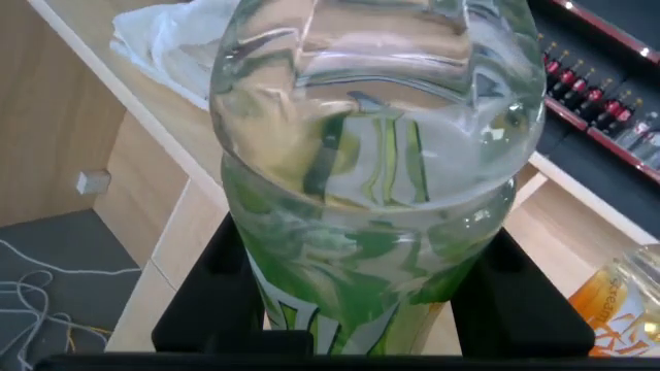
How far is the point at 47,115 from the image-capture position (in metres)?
0.98

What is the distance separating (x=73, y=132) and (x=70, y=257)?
1.493ft

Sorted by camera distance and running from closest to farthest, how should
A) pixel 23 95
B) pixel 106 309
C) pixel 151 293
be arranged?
pixel 151 293, pixel 23 95, pixel 106 309

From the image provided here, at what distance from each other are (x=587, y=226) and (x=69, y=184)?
59.82 inches

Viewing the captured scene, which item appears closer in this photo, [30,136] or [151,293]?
[151,293]

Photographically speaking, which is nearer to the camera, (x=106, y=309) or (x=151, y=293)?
(x=151, y=293)

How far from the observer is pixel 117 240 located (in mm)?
1325

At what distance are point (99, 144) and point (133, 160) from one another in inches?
4.87

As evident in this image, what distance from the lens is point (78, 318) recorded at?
3.501ft

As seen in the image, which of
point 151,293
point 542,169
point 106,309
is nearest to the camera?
point 151,293

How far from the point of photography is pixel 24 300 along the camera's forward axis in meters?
1.04

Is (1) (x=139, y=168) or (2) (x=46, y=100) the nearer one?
(2) (x=46, y=100)

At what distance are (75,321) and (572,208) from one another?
137.6cm

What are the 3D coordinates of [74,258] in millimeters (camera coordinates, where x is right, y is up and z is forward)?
(-913, -256, 1199)

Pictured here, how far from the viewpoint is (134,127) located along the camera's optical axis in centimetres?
115.8

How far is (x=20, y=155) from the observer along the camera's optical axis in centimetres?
100.4

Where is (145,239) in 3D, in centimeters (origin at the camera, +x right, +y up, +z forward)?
(-68.8, -19.8, 125.9)

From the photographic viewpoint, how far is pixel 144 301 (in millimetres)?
355

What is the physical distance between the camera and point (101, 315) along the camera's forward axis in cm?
110.2

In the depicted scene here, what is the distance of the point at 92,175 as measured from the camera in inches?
48.41

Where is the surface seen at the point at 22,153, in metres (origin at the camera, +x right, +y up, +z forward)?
(-0.924, 0.103, 1.004)

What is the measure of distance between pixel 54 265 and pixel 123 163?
16.23 inches

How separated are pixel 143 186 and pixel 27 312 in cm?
49.8
